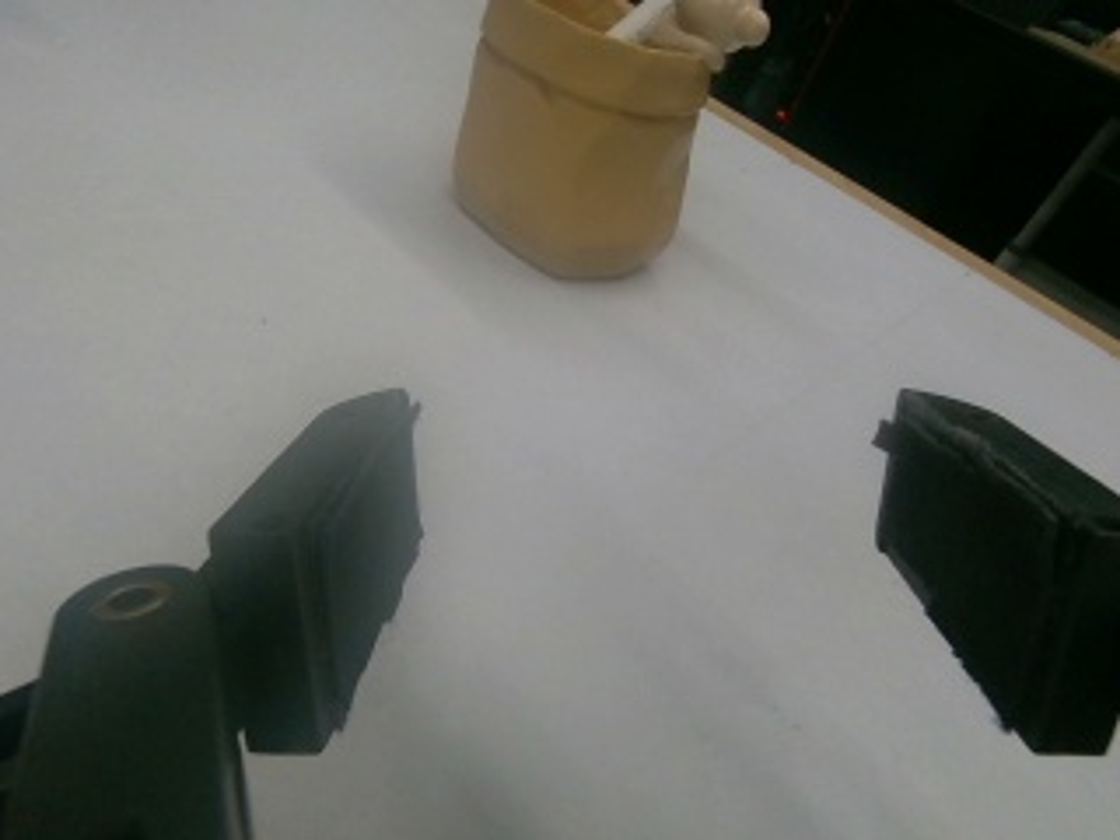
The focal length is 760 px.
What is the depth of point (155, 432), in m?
0.16
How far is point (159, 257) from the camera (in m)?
0.20
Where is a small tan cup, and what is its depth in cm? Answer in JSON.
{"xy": [582, 99], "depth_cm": 22.4}
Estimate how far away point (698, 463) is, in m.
0.21
